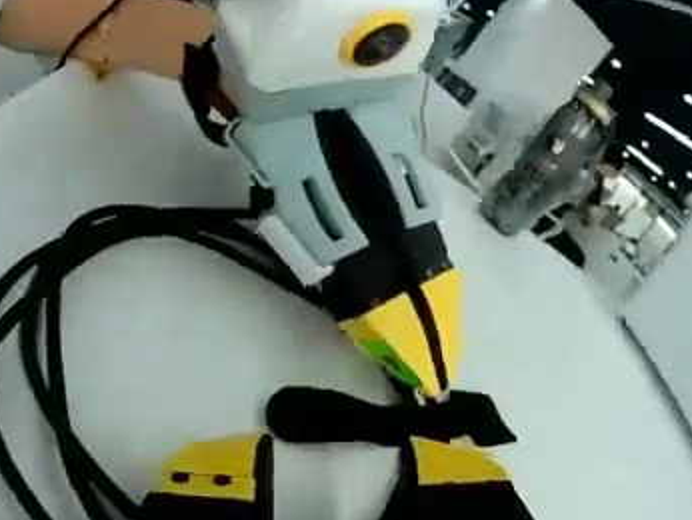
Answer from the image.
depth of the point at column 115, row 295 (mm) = 134
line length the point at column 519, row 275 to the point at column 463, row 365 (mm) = 252
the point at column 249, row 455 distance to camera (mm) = 92
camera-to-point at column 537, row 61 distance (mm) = 4067
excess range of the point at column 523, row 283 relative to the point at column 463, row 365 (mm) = 197
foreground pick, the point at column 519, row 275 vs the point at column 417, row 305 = point at column 417, row 305
